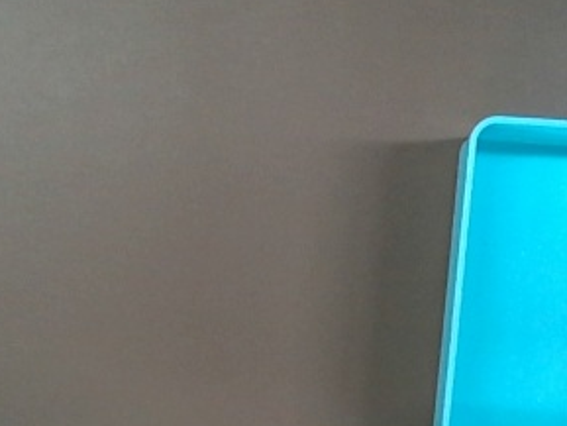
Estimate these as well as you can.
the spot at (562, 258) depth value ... 52.5 centimetres.
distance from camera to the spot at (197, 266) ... 54.7 centimetres.
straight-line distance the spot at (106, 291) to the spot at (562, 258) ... 32.6 centimetres.
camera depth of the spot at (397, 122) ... 52.8 centimetres.
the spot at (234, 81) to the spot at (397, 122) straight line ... 11.5 centimetres.
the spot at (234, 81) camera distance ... 53.5 centimetres.
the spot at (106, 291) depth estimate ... 55.4 centimetres.
